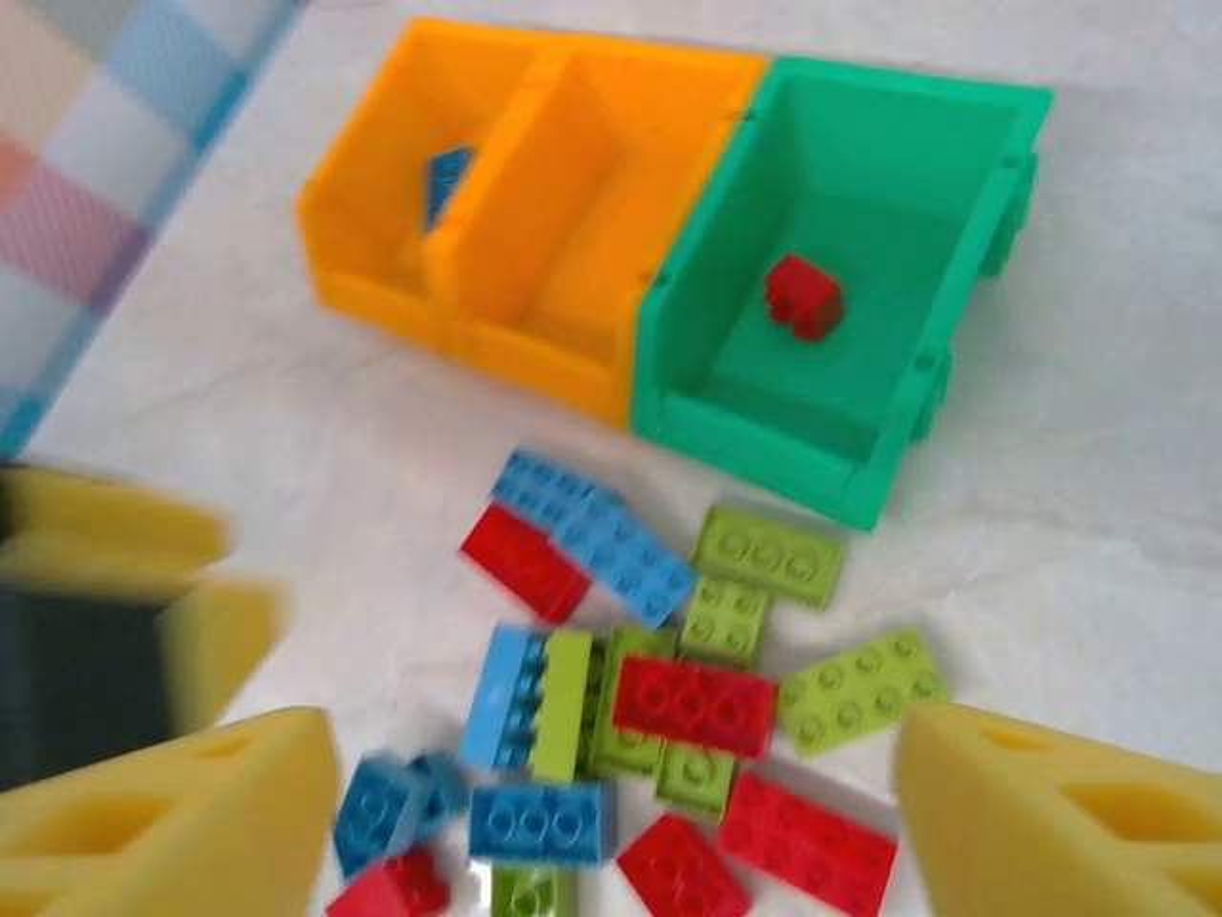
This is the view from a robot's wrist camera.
Which of the green container at (892,176) or the lime green brick at (850,696) would throw a shadow covering more area if both stood equally far from a single light?
[A] the lime green brick [B] the green container
B
Which half of a non-mirrored copy of this photo contains the lime green brick at (850,696), right or left?
[A] right [B] left
A
If an opening were sized for the green container at (892,176) but the lime green brick at (850,696) needed to pass through, would it be too wide or too narrow?
[A] too wide [B] too narrow
A
Seen through the front of a slide of this image, which side holds the green container at (892,176), left or right?
[A] left [B] right
B
